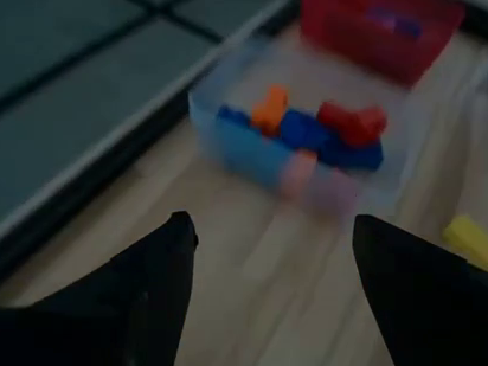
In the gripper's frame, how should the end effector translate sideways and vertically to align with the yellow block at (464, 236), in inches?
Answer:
7.2 inches to the right, 4.6 inches down
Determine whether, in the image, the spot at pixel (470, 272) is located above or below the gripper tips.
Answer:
Below
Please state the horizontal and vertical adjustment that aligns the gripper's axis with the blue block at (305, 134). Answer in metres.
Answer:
0.041 metres to the right, 0.033 metres down
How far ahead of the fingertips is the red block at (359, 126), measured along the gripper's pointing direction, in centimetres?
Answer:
24.2 centimetres
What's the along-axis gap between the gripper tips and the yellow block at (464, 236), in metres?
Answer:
0.199 metres
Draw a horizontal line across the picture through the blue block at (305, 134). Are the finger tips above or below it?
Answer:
Below
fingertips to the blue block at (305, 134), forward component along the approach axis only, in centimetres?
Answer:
23.2 centimetres
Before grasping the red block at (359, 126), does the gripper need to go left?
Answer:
No
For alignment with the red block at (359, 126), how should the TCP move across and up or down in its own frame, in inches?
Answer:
3.6 inches to the right, 1.1 inches down
